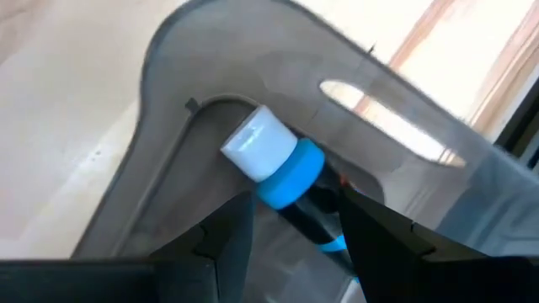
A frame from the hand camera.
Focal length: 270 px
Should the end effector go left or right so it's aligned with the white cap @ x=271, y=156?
Left

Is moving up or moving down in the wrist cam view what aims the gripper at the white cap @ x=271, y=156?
Up

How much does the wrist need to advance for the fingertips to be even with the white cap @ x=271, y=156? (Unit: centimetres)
1.0 cm

